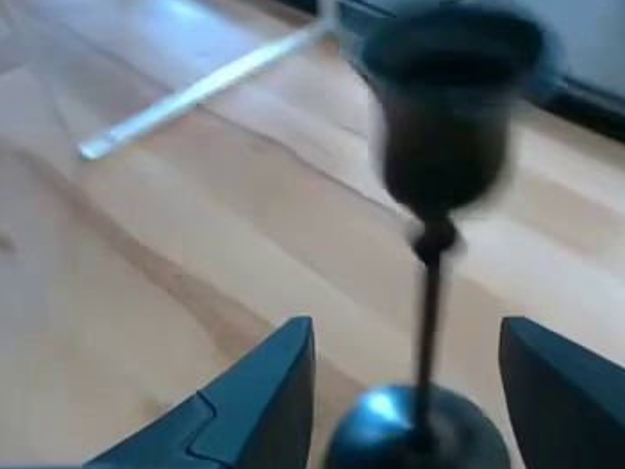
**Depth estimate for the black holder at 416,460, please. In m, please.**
Approx. 0.194 m.

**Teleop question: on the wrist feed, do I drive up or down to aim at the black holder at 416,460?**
Down.

